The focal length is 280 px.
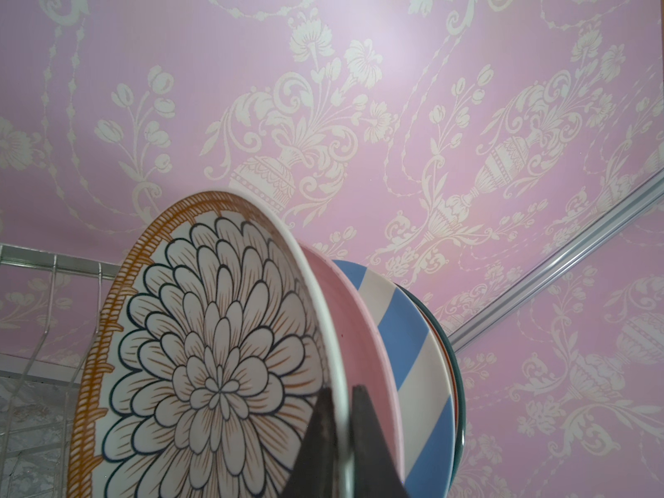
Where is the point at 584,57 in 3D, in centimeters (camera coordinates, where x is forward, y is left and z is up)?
(38.6, -36.3, 25.7)

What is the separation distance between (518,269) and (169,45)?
72.8cm

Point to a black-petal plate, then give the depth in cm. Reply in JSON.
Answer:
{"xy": [208, 365], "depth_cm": 16.4}

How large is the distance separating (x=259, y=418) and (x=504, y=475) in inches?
26.35

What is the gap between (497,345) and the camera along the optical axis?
2.165 feet

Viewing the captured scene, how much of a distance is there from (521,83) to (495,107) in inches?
1.73

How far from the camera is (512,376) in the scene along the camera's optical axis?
61.6 centimetres

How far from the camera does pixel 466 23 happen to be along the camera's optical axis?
325 millimetres

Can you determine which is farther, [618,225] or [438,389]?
[618,225]

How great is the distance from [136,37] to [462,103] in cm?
38.2

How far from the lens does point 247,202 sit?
5.51 inches

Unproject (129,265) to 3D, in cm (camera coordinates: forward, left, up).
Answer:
(18.0, 12.7, -0.9)

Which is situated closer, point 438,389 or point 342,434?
point 342,434

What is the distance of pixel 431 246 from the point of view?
0.518 m

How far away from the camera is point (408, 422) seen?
0.594 ft

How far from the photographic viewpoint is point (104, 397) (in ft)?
0.591

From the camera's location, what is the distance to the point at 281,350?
13.4 centimetres

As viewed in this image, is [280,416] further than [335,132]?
No
